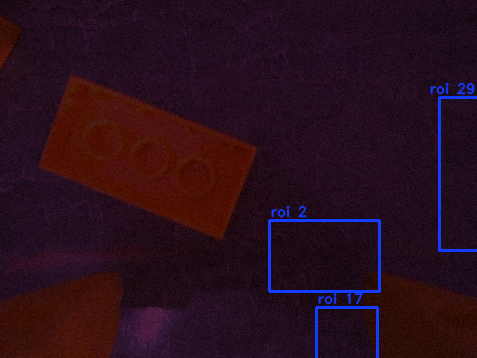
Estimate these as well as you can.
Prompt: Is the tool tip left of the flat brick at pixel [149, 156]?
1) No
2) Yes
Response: 1)

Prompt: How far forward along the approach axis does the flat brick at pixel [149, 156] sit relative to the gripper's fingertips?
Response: 21 mm

